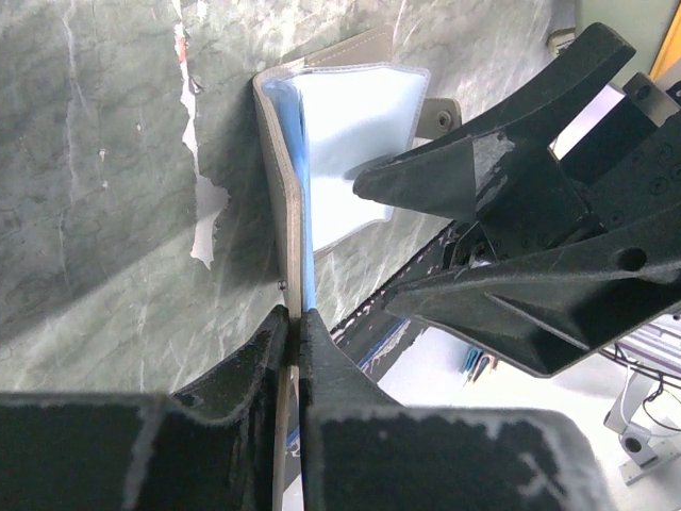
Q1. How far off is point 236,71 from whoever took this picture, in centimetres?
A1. About 15.5 centimetres.

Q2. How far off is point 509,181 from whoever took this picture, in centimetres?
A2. About 22.5 centimetres.

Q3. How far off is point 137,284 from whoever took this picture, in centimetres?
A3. About 15.5 centimetres.

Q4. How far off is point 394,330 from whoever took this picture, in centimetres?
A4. About 40.1 centimetres.

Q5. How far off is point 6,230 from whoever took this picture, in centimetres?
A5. About 11.2 centimetres.

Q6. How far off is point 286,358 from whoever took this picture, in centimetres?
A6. About 11.4 centimetres.

